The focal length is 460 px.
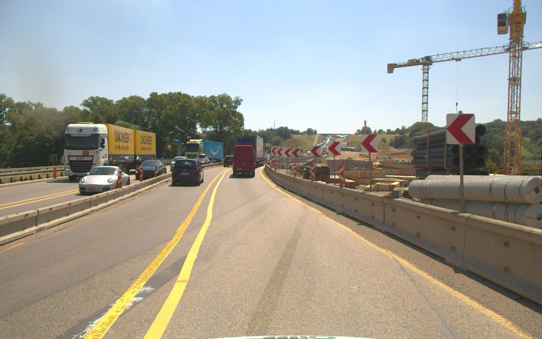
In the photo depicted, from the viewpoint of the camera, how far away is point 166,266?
6891 millimetres

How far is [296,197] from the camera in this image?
2084 cm

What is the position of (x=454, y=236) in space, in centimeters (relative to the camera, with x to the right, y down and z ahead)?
(290, 107, 739)

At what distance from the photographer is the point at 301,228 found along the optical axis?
11024 millimetres

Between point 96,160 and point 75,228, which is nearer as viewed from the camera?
point 75,228

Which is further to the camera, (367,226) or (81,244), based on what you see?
(367,226)

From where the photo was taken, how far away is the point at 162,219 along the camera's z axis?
1297 centimetres

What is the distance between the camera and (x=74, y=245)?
8917 millimetres

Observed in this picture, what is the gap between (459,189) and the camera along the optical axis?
9.84m

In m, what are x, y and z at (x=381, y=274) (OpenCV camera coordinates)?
(1.51, 1.45, 6.48)

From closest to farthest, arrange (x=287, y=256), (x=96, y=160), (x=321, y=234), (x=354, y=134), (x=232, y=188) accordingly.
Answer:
1. (x=287, y=256)
2. (x=321, y=234)
3. (x=354, y=134)
4. (x=232, y=188)
5. (x=96, y=160)

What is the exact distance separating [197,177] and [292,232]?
59.7 ft

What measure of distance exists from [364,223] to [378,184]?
21.3 meters

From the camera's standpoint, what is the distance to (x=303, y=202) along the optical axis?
1838cm

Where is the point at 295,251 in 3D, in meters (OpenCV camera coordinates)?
(0.37, 1.45, 8.19)

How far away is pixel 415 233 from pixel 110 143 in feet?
98.7

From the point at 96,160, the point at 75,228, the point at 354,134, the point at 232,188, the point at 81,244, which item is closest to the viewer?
the point at 81,244

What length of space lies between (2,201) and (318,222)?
530 inches

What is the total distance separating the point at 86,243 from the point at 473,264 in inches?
278

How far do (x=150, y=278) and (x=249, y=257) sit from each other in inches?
75.1

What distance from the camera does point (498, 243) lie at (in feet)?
20.0

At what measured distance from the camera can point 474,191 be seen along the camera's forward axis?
929 cm
